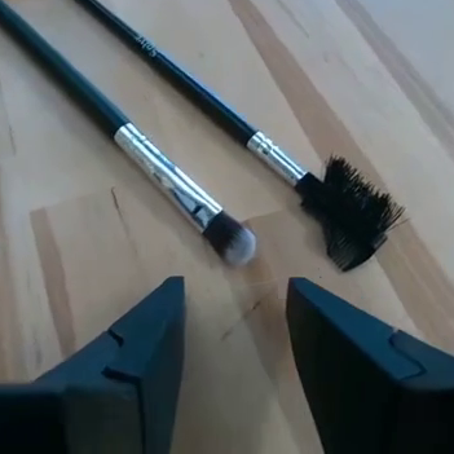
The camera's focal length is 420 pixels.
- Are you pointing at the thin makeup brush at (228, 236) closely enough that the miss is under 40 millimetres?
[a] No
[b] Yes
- b
